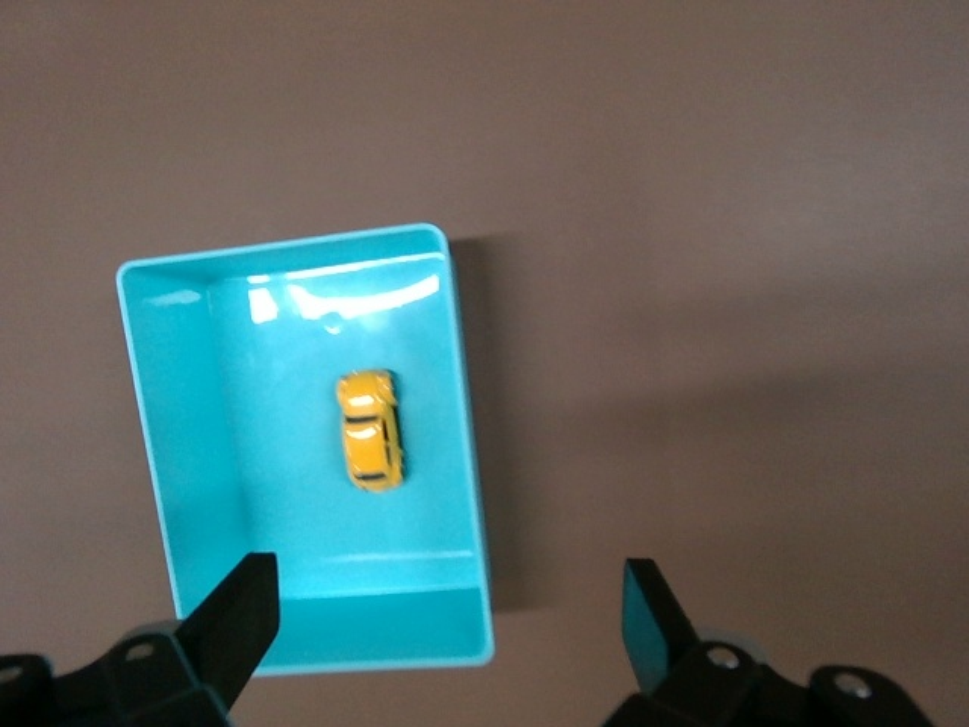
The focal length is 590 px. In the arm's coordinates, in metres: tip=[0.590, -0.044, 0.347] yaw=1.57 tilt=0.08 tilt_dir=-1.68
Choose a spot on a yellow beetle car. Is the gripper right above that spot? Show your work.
Yellow beetle car: pixel (365, 393)
Where the gripper would land: (509, 409)
Gap right in the picture ≈ -0.118 m
Gap up in the picture ≈ 0.019 m
Picture right, in the arm's axes = (cos(yaw), sin(yaw)) = (cos(1.57), sin(1.57)) = (0.001, 1.000)
Picture up, in the arm's axes = (-sin(yaw), cos(yaw)) = (-1.000, 0.001)
Move = gap right × picture right + gap up × picture up = -0.118 × (0.001, 1.000) + 0.019 × (-1.000, 0.001) = (-0.019, -0.118) m
Goal = tip + move = (0.590, -0.044) + (-0.019, -0.118) = (0.571, -0.162) m
Length of the move = √((-0.019)² + (-0.118)²) = 0.120 m
Lined up (within 0.02 m)? 0.120 ≥ 0.02, so no
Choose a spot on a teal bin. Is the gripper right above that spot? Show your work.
Teal bin: pixel (244, 333)
Where the gripper would land: (509, 409)
Gap right in the picture ≈ -0.233 m
Gap up in the picture ≈ 0.070 m
Picture right, in the arm's axes = (cos(yaw), sin(yaw)) = (cos(1.57), sin(1.57)) = (0.001, 1.000)
Picture up, in the arm's axes = (-sin(yaw), cos(yaw)) = (-1.000, 0.001)
Move = gap right × picture right + gap up × picture up = -0.233 × (0.001, 1.000) + 0.070 × (-1.000, 0.001) = (-0.070, -0.233) m
Goal = tip + move = (0.590, -0.044) + (-0.070, -0.233) = (0.520, -0.277) m
Length of the move = √((-0.070)² + (-0.233)²) = 0.243 m
Lined up (within 0.02 m)? 0.243 ≥ 0.02, so no
